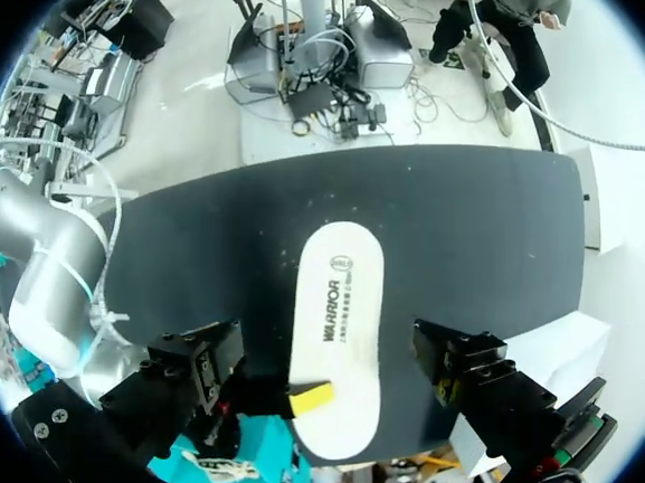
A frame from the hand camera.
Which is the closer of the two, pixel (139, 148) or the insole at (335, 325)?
the insole at (335, 325)
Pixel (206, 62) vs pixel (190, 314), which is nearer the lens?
pixel (190, 314)
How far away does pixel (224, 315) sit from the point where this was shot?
35.5 cm
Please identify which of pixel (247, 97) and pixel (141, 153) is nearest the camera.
pixel (247, 97)
